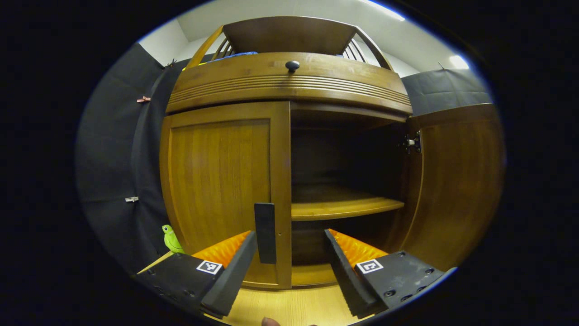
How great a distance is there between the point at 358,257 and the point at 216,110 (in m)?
0.30

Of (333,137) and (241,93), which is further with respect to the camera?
(333,137)

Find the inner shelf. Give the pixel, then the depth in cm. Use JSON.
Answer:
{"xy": [346, 207], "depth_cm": 27.7}

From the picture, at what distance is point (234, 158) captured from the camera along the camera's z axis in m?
0.23

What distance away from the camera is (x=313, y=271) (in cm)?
35.0

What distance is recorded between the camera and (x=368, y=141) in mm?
456

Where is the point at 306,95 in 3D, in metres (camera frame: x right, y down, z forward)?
(0.030, -0.139, 0.227)

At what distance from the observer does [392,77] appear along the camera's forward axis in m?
0.23

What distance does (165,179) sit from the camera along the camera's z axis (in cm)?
22.2

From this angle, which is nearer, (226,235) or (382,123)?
(226,235)

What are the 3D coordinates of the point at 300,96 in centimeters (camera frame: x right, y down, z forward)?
(2.0, -13.7, 22.8)

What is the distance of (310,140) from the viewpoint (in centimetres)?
58.8

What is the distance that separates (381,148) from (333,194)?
21.5 centimetres

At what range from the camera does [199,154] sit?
0.23 meters

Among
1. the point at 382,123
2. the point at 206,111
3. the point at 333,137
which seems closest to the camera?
the point at 206,111

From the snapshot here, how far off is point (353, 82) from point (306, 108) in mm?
124

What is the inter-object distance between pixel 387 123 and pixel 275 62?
308 millimetres

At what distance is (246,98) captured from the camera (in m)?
0.23
